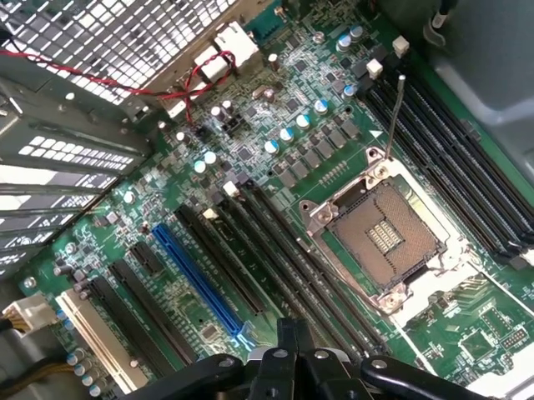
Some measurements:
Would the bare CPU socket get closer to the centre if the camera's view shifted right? yes
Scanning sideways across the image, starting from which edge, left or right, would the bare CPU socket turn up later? left
